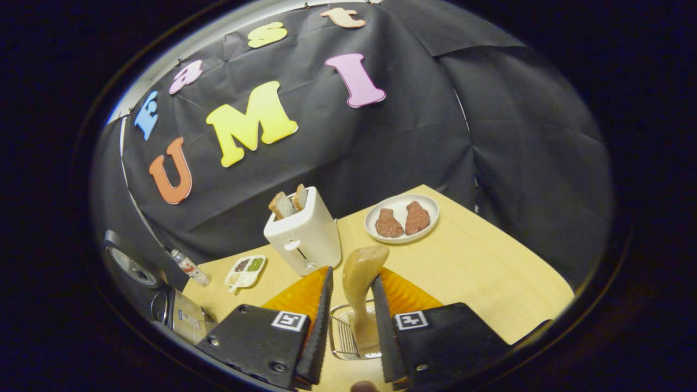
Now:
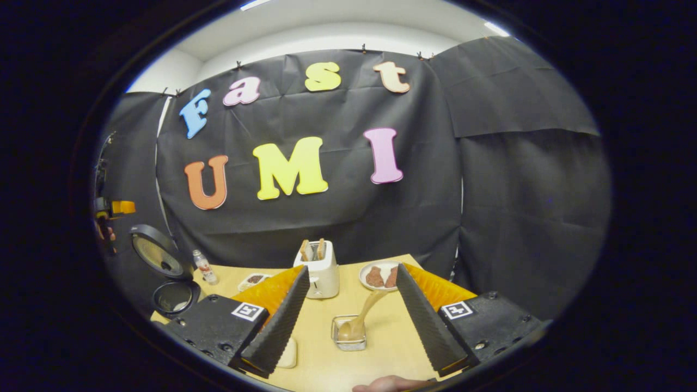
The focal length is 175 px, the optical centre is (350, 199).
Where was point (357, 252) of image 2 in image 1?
[355, 196]
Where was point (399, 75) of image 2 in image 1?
[351, 15]
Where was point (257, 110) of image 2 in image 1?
[203, 82]
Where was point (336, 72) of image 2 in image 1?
[280, 27]
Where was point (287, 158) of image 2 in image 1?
[243, 111]
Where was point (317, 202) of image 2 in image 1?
[290, 148]
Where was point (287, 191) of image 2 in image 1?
[252, 146]
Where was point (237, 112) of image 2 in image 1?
[184, 93]
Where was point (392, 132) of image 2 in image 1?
[358, 56]
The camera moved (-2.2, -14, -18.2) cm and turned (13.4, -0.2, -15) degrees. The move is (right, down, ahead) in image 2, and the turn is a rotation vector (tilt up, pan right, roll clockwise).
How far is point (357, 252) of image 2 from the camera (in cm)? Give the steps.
In image 1: (355, 196)
Lens distortion: too large to triangulate
Depth ≈ 88.8 cm
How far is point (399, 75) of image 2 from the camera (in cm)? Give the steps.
In image 1: (351, 15)
Lens distortion: too large to triangulate
Depth ≈ 83.8 cm
